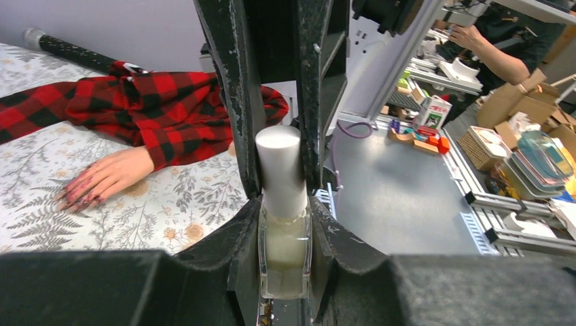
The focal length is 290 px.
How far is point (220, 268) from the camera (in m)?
0.06
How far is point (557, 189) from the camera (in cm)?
201.2
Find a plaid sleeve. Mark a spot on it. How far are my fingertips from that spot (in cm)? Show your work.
Where the fingertips would meet: pixel (285, 203), depth ≈ 14.9 cm
Plaid sleeve: pixel (32, 108), depth ≈ 54.8 cm
Ahead = object depth - fingertip depth = 54.8 - 14.9 = 39.9 cm
Right of the fingertips ≈ -48.4 cm
Down from the fingertips ≈ -12.8 cm
Straight-line distance = √(ahead² + right² + down²) = √(39.9² + (-48.4)² + (-12.8)²) = 64.0 cm
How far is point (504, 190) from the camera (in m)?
2.22
